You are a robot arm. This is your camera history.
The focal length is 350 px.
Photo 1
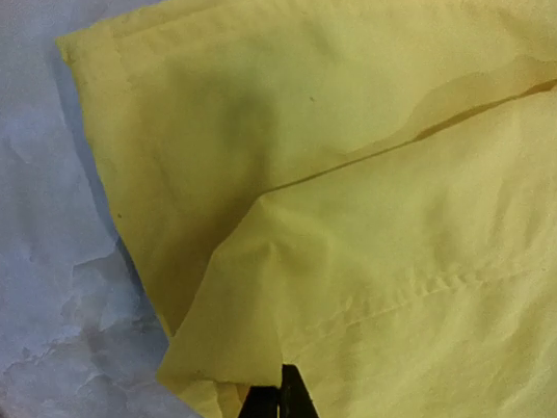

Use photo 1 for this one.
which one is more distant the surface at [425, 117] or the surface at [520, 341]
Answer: surface at [520, 341]
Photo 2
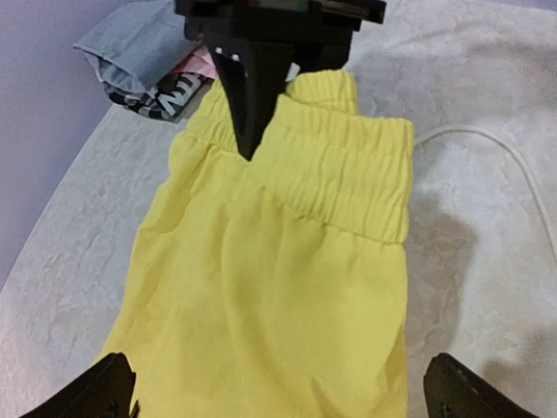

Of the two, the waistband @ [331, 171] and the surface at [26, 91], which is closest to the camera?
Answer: waistband @ [331, 171]
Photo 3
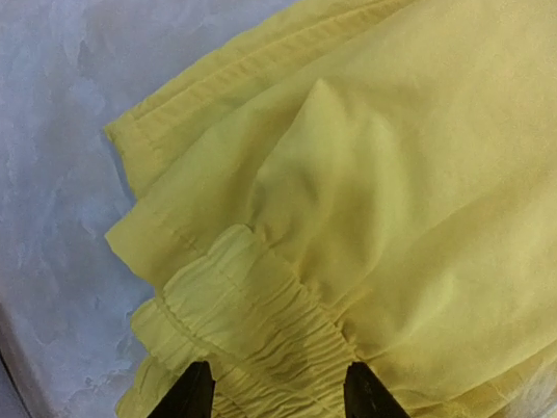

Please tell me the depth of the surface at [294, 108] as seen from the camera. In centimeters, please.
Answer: 11.9
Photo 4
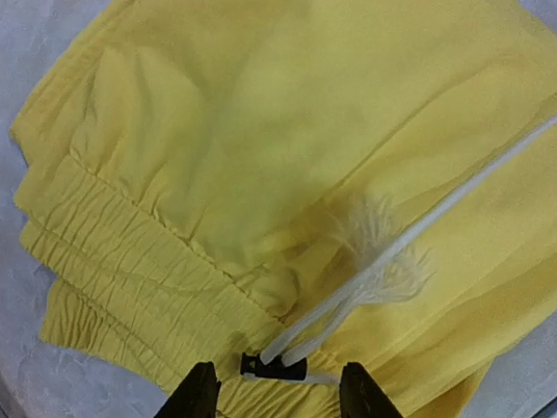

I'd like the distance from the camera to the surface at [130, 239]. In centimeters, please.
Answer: 13.4
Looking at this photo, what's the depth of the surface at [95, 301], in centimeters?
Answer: 13.4
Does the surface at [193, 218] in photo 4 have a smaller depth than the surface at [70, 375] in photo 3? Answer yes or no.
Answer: yes
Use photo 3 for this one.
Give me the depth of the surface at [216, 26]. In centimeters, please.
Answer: 14.2
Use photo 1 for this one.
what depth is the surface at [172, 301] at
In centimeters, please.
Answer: 11.8
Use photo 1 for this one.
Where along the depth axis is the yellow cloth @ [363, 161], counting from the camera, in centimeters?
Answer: 11.4
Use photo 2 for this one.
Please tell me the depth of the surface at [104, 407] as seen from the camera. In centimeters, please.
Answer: 7.7
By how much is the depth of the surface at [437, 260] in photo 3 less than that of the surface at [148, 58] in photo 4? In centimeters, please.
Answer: 2.8
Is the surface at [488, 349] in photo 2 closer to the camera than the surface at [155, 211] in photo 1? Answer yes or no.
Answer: no
